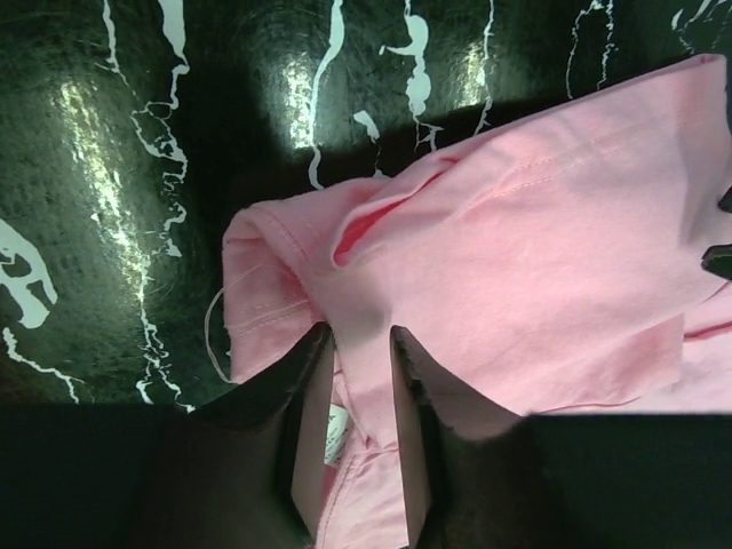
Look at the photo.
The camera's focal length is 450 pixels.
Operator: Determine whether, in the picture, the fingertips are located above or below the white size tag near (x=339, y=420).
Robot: The fingertips appear above the white size tag near (x=339, y=420) in the picture.
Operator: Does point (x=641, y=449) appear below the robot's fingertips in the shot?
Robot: Yes.
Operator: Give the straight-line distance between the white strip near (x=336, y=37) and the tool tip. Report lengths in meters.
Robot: I'd put it at 0.091m.
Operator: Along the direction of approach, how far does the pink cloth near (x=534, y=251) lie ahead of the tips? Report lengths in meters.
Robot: 0.032m more.
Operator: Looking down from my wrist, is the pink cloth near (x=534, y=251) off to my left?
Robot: no
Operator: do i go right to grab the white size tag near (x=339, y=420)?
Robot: no
